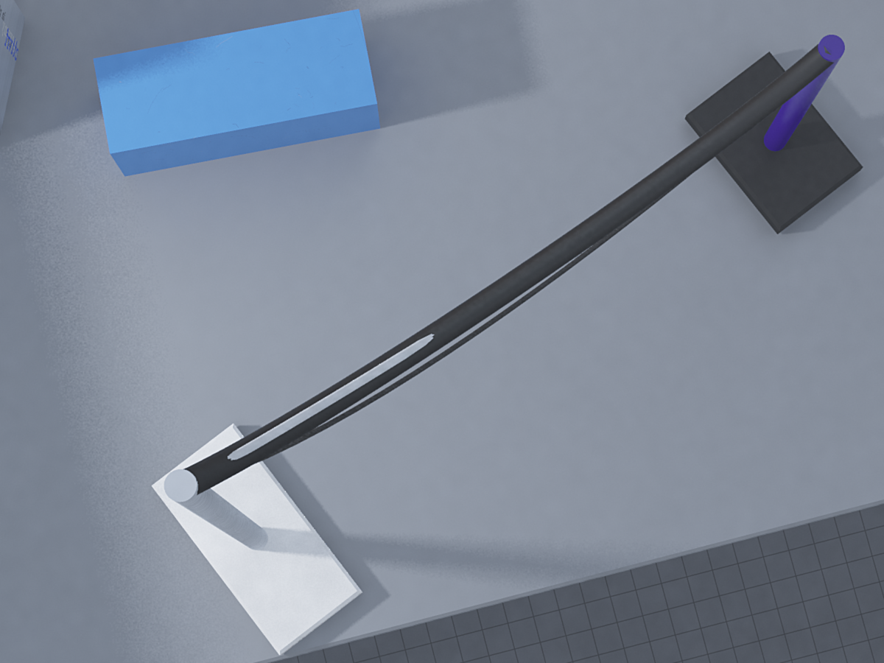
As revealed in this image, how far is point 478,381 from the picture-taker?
60.06 inches

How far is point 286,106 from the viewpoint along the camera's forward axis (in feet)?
4.85

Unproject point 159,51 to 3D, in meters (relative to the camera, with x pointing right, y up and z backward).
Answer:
(-0.169, 0.167, -1.484)

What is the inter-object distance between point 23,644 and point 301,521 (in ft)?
0.61

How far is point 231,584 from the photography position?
1.49 meters

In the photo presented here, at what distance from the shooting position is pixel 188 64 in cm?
148.3

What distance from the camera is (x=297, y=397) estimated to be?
5.001 ft

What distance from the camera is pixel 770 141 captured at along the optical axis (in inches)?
59.53

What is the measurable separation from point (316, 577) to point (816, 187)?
38.9cm

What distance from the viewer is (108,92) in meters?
1.48

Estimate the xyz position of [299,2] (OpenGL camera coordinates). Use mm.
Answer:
(-90, 207, -1559)

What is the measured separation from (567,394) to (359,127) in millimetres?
209

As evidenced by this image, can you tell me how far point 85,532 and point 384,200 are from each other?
0.28 m

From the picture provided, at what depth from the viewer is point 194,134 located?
1.48m

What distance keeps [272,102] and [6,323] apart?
0.22 meters

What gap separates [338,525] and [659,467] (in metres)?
0.20

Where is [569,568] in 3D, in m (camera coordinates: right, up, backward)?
(0.077, -0.144, -1.510)

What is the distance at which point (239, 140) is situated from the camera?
1.50 m
